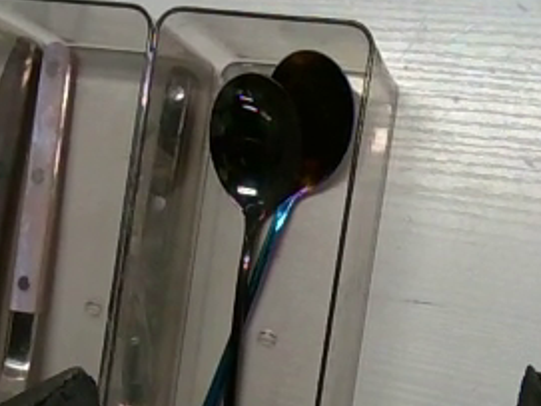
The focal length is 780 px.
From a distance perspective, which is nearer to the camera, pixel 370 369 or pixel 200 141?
pixel 370 369

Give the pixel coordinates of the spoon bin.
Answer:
(270, 15)

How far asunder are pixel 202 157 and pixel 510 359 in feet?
0.49

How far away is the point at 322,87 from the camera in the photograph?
0.979 ft

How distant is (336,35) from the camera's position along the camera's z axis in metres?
0.27

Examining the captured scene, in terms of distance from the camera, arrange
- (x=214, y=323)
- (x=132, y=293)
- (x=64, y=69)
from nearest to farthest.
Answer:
1. (x=132, y=293)
2. (x=214, y=323)
3. (x=64, y=69)

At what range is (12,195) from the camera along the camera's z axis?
1.154ft

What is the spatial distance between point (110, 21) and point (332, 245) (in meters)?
0.12

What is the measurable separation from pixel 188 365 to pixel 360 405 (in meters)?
0.07

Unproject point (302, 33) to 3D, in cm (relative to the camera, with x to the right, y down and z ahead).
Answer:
(1.2, -5.8, 27.9)

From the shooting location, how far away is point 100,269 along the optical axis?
34.5cm

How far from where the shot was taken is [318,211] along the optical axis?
32.0 centimetres

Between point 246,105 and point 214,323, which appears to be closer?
point 246,105

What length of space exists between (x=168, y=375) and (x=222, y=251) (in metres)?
0.06

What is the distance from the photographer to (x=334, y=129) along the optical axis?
0.30 meters

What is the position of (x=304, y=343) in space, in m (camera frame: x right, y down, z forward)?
(0.014, 0.057, 0.316)

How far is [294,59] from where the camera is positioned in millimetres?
301

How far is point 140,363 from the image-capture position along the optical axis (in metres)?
0.30
